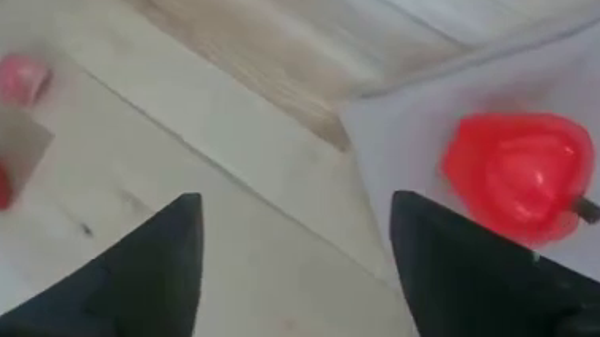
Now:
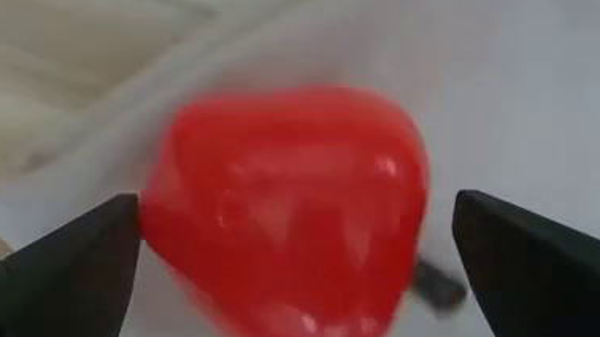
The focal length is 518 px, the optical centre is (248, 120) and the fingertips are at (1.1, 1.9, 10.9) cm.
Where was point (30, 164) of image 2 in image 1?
[362, 97]
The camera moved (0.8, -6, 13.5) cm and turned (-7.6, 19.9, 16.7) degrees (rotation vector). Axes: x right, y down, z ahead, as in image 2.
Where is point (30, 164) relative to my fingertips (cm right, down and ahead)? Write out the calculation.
Same point in image 1: (362, 97)
Lens distortion: small
With the camera's turn undone = (362, 97) rotated by (7.6, -19.9, -16.7) degrees = (161, 23)
Shift in y = 23 - 164 = -141 px
Pixels from centre = 23 - 120 = -97 px
Depth = (focal length · move down - pixels from centre · move ahead) / shift = (518 · (-6) - (-97) · 13.5) / (-141) = (-3108 - (-1309.5)) / (-141) = -1798.5 / (-141) = 12.8 cm
Right of the camera = (x - centre x) · depth / focal length = (30 - 248) · 12.8 / 518 = -5.4 cm
Down from the camera = (y - centre y) · depth / focal length = (164 - 120) · 12.8 / 518 = 1.1 cm
Offset = (right, down, depth) - fingertips = (-5.4, 1.1, 12.8) - (1.1, 1.9, 10.9) = (-6.5, -0.8, 1.9) cm
Is that point where the fingertips would close? no
